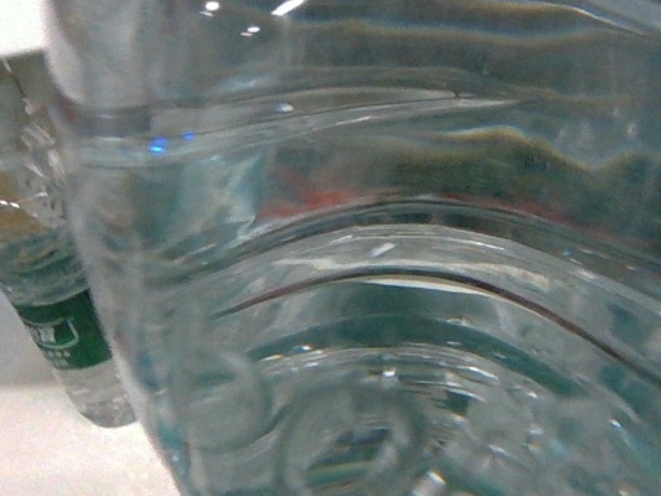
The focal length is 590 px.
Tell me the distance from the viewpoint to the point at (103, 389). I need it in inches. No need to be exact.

Approximately 16 inches.

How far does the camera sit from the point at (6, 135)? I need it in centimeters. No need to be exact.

Approximately 33 centimeters.

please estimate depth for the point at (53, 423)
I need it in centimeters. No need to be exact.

Close to 44 centimeters.

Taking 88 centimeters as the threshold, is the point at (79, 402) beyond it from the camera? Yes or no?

no

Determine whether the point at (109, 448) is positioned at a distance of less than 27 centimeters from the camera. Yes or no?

no

